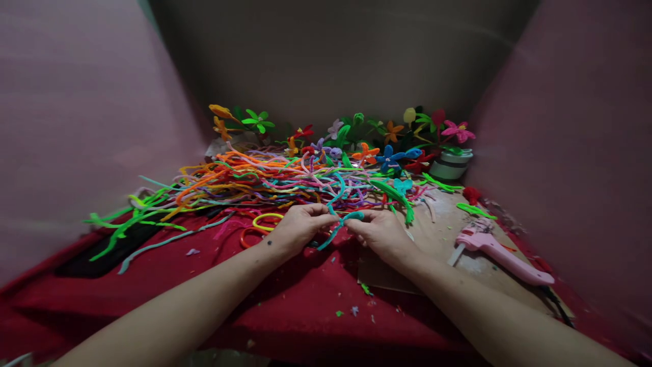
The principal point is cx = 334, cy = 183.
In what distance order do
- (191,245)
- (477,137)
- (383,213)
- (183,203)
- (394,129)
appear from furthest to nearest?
(394,129)
(477,137)
(183,203)
(191,245)
(383,213)

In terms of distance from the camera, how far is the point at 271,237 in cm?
20.0

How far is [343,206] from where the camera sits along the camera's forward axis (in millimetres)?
359

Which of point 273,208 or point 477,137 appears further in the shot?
point 477,137

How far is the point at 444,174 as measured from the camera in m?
0.423

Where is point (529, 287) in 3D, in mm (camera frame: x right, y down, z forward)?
(264, 188, 219)

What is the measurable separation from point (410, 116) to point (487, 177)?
26.3 cm

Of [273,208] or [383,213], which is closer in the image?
[383,213]

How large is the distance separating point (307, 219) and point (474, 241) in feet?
0.863

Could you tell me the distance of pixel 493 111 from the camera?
350 millimetres

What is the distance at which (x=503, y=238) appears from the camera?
0.944 feet

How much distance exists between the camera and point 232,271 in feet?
0.580

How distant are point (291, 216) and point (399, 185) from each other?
0.859 feet

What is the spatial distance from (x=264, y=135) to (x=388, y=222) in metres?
0.520

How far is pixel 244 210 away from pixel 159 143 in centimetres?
32.0

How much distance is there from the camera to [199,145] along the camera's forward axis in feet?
1.590

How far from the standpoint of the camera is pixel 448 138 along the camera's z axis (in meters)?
0.422

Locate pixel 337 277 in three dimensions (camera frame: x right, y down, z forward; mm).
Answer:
(4, 177, 228)

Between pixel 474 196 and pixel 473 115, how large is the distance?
0.927 ft

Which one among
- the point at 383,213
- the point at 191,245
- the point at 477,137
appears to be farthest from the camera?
the point at 477,137

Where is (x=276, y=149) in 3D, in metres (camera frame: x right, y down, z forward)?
(-0.194, -0.151, 0.540)

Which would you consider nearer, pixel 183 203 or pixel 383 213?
pixel 383 213

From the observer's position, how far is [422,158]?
1.412 ft
